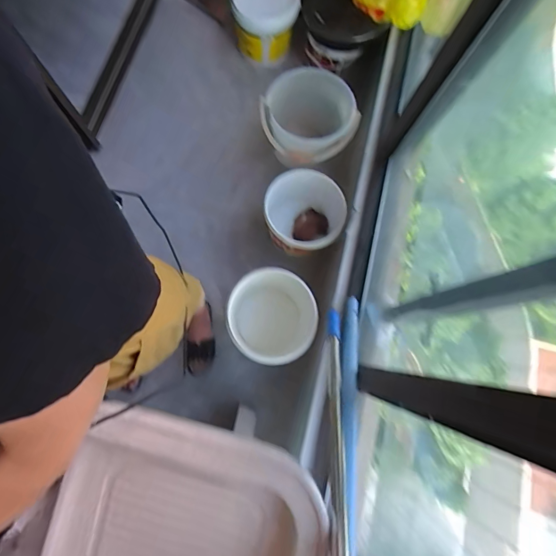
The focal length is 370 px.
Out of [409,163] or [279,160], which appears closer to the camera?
[409,163]

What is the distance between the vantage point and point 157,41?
1.52 metres

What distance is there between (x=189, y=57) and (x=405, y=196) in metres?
1.07

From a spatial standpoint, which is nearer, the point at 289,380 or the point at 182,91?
the point at 289,380

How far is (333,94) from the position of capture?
4.015 ft

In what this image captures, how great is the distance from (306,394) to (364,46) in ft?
3.99

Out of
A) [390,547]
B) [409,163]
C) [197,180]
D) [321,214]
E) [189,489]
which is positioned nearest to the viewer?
[189,489]

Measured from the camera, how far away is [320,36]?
130.1cm

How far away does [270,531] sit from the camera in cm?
57.1

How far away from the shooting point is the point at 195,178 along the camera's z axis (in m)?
1.52

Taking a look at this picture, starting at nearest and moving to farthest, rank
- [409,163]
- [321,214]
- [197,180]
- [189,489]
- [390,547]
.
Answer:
[189,489] < [390,547] < [409,163] < [321,214] < [197,180]

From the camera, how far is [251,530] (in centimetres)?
55.4

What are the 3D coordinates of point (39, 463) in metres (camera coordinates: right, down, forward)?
(-0.168, 0.129, 0.263)

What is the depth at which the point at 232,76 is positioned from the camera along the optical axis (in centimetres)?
141.6

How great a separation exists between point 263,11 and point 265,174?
594 millimetres

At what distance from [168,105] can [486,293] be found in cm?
145.6

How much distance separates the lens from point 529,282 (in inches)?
21.69

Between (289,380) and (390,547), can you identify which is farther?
(289,380)

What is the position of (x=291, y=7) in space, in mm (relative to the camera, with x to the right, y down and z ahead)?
(48, -983, 1248)

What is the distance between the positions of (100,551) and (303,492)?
1.019ft

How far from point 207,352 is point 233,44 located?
1265mm

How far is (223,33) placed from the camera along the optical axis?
150.7 cm

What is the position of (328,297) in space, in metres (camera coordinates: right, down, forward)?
(0.137, 0.048, 1.078)
